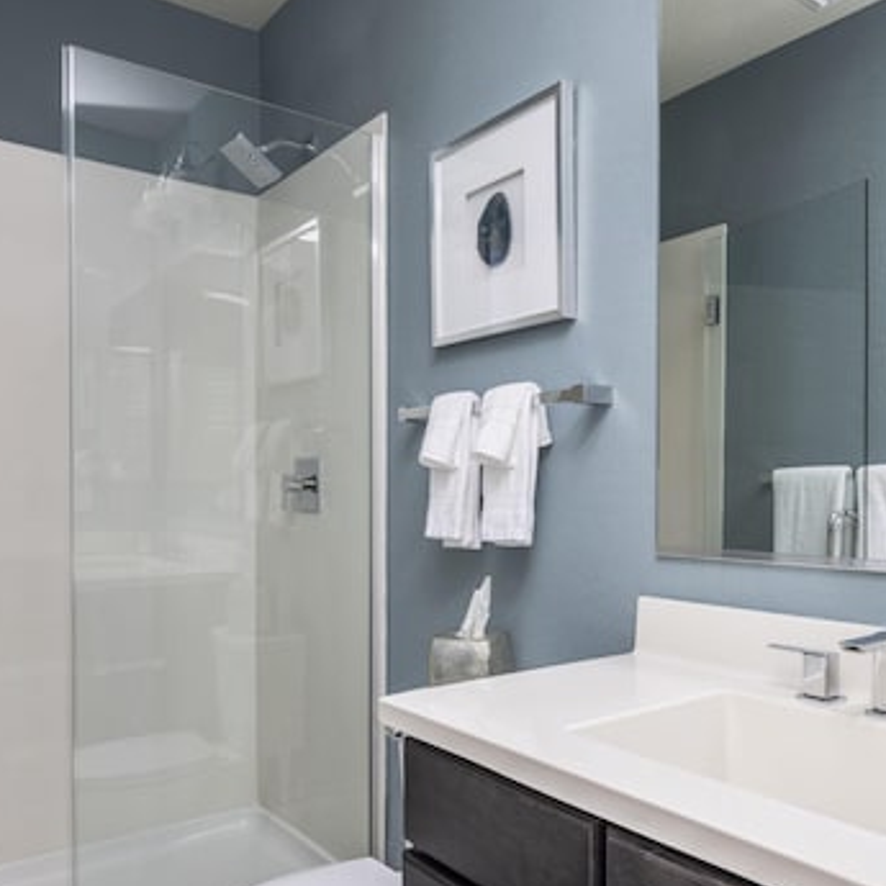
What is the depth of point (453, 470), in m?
1.66
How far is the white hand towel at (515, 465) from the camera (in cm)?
154.4
